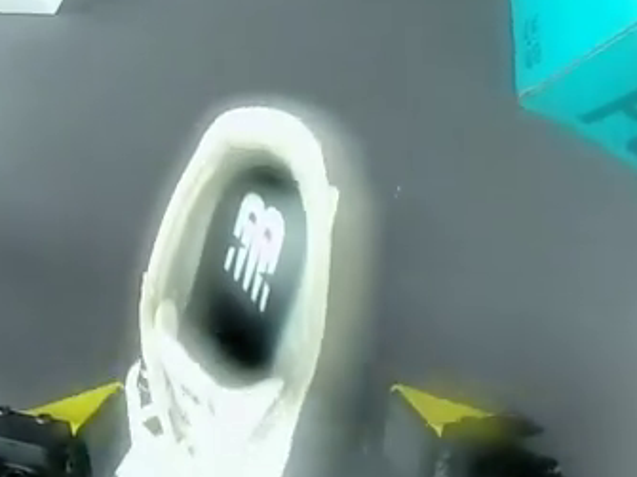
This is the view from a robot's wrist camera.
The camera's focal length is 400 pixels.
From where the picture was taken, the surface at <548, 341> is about 28.5 cm away.
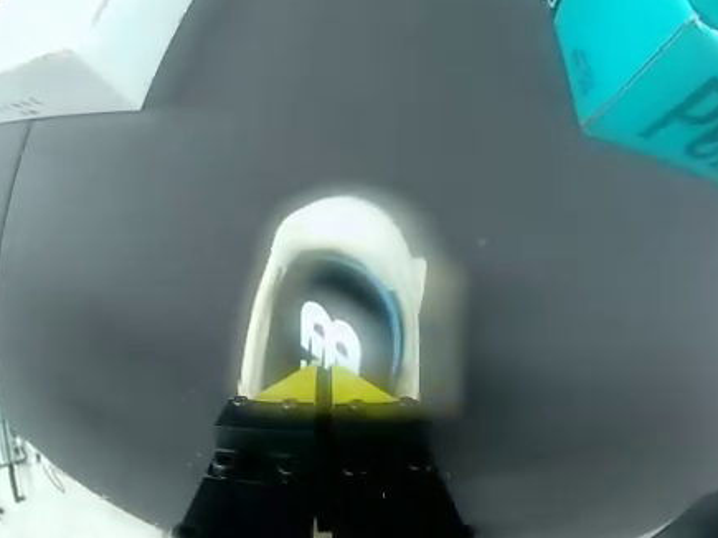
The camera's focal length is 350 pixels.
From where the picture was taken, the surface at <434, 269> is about 22.9 cm away.
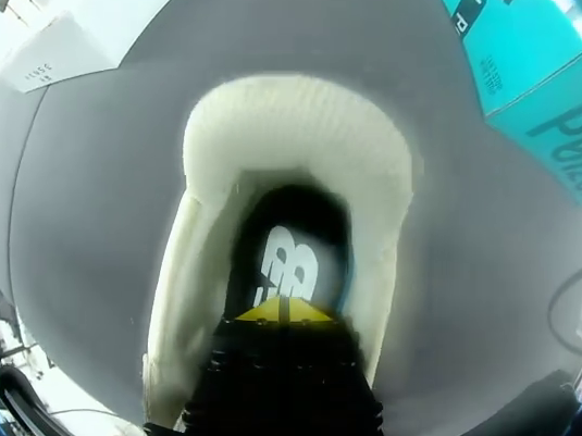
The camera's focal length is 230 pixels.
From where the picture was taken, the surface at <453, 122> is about 15.2 cm away.
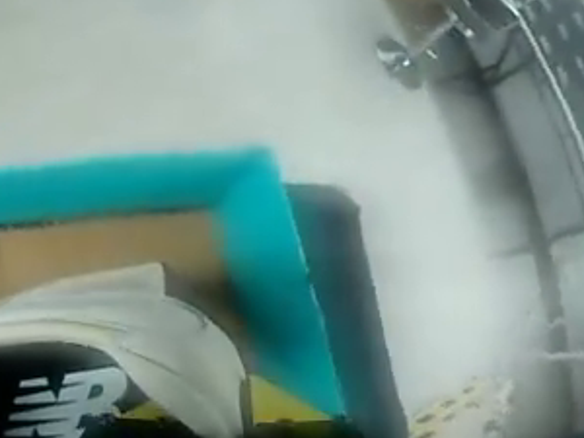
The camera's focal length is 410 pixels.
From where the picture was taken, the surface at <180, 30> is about 153.1 cm away.
